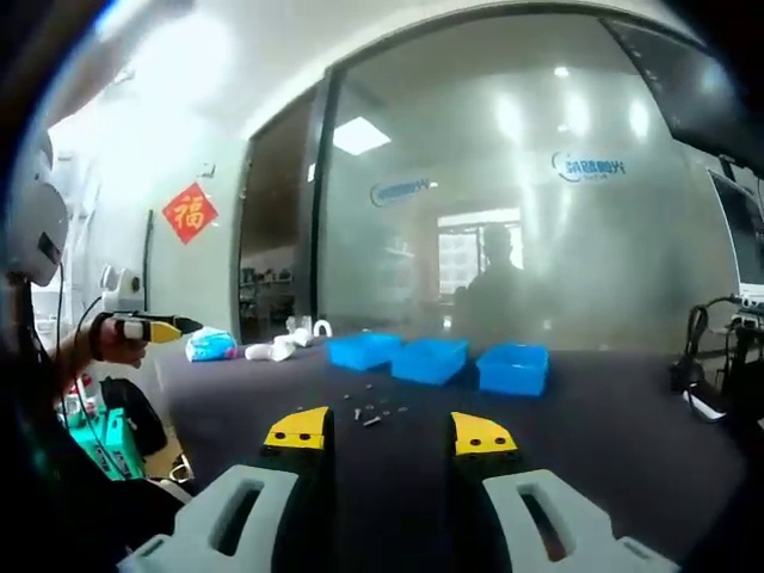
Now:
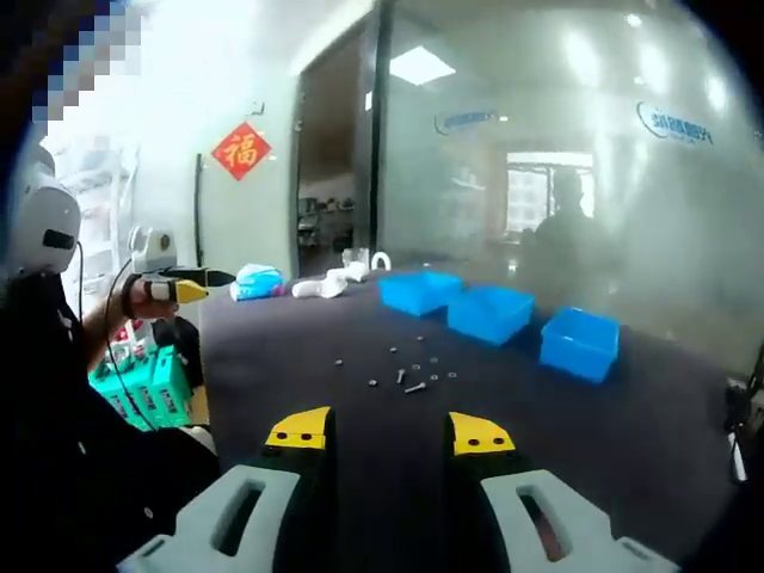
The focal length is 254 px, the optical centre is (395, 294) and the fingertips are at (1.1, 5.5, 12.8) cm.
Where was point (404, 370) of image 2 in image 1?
[360, 410]
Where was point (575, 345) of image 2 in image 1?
[508, 368]
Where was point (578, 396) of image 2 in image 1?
[518, 409]
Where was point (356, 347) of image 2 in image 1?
[312, 397]
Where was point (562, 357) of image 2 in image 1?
[498, 382]
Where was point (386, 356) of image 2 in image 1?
[341, 401]
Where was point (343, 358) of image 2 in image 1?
[302, 406]
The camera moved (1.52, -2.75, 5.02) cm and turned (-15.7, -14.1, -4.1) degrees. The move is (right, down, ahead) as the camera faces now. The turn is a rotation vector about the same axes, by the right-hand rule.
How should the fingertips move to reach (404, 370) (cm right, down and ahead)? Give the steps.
Same point in image 1: (360, 410)
Lens distortion: too large to triangulate
Estimated depth ≈ 30.8 cm
Right of the camera ≈ 1.2 cm
Down from the camera ≈ 9.6 cm
Offset = (right, down, depth) - fingertips = (1.2, 9.6, 30.8) - (1.1, 5.5, 12.8) = (0.1, 4.1, 18.0) cm
Is that point where the fingertips would close? no
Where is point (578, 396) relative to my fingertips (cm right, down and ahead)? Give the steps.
Same point in image 1: (518, 409)
Lens distortion: too large to triangulate
Estimated depth ≈ 22.8 cm
Right of the camera ≈ 22.0 cm
Down from the camera ≈ 12.4 cm
Offset = (right, down, depth) - fingertips = (22.0, 12.4, 22.8) - (1.1, 5.5, 12.8) = (20.9, 6.9, 10.0) cm
Is that point where the fingertips would close? no
